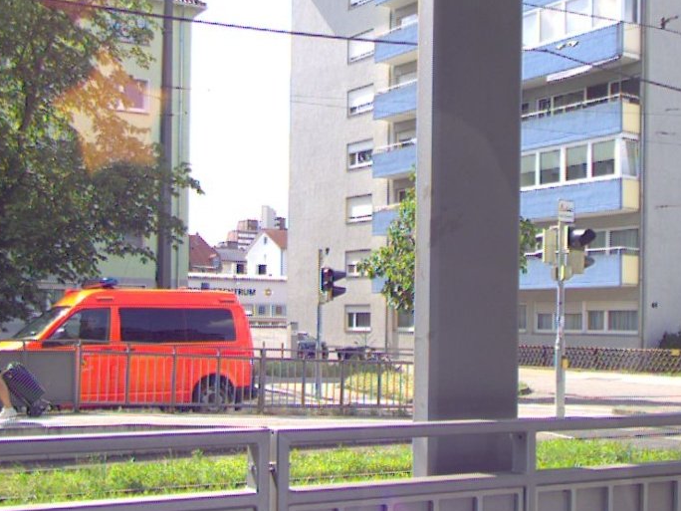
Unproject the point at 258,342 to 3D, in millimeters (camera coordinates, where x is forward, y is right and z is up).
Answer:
(14776, -1259, -1265)

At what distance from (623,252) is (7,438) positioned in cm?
2991

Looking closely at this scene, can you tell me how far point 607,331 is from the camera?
124 feet

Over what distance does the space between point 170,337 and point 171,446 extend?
4.91 metres

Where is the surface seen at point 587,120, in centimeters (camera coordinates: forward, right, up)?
(3756, 921, 481)

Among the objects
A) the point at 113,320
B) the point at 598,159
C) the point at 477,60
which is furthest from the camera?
the point at 598,159

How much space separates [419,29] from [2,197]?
927 inches

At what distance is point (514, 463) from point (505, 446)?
137 centimetres

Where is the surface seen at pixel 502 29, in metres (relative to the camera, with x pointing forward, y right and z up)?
(2.71, 0.43, 0.58)

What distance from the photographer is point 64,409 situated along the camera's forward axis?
11976 millimetres

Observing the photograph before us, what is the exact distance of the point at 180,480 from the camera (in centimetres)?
867

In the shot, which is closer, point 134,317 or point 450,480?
point 450,480

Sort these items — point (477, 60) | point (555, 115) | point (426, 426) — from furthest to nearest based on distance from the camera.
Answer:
point (555, 115) → point (426, 426) → point (477, 60)

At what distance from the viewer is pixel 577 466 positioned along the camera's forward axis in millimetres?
9847

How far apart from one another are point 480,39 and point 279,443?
9.54 metres

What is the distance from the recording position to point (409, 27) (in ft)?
8.41

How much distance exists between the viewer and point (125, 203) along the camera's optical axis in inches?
845

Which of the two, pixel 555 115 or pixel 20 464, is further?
pixel 555 115

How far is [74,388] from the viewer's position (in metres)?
13.4

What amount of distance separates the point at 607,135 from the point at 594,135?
630mm

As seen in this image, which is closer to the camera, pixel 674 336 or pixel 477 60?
pixel 477 60

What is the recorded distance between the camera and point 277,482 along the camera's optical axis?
877 centimetres

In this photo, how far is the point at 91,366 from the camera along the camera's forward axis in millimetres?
15098
